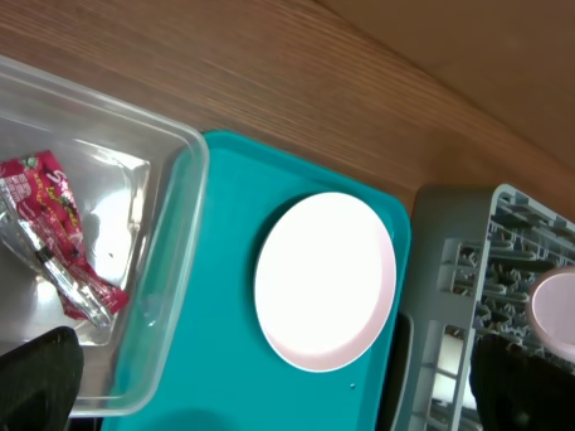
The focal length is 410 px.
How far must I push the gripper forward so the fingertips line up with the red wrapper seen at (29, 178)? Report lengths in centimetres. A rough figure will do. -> 19 cm
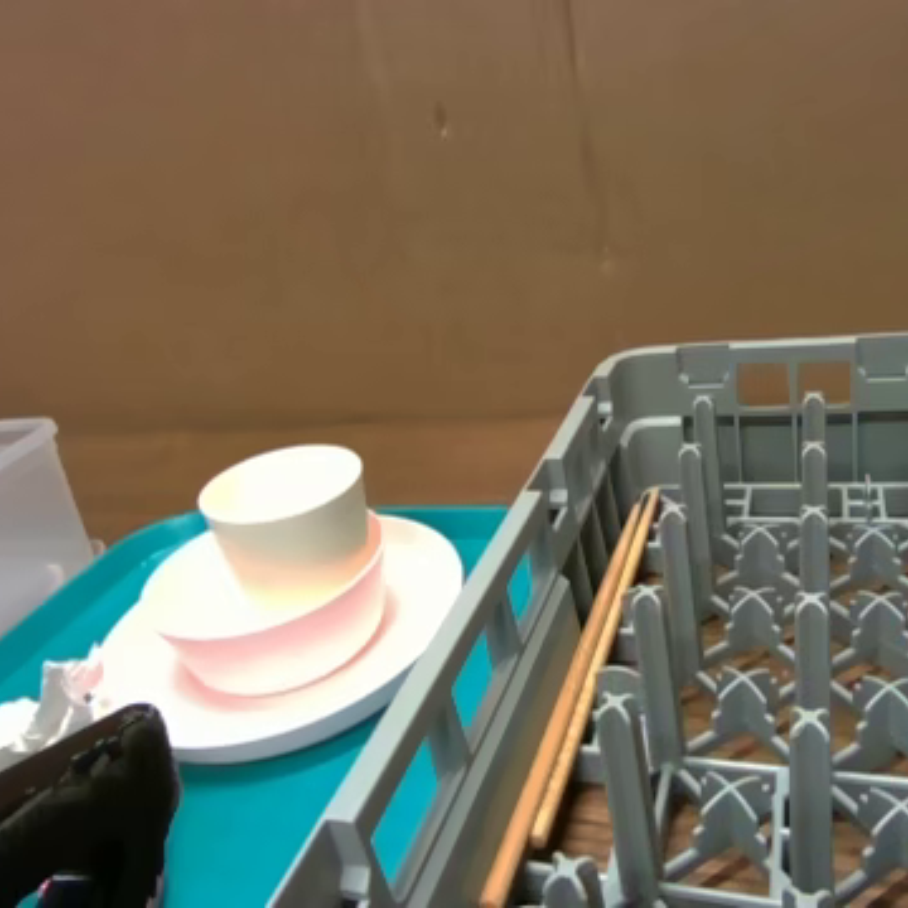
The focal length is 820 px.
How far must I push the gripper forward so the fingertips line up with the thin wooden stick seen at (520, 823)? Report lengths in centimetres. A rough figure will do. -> 13 cm
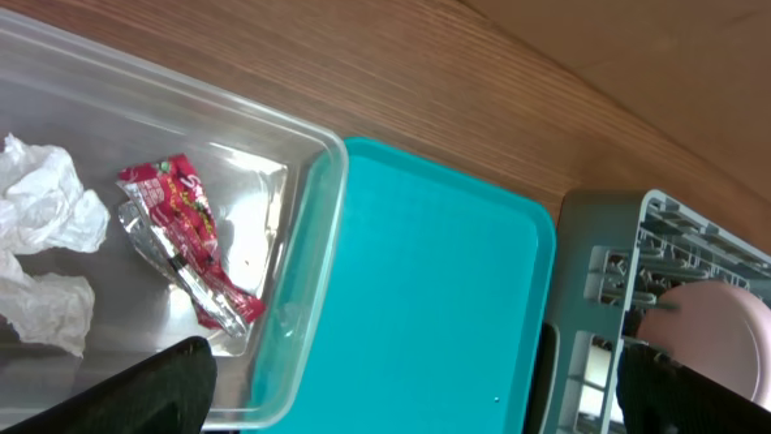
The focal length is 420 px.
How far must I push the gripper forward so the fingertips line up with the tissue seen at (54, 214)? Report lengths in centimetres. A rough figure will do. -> 16 cm
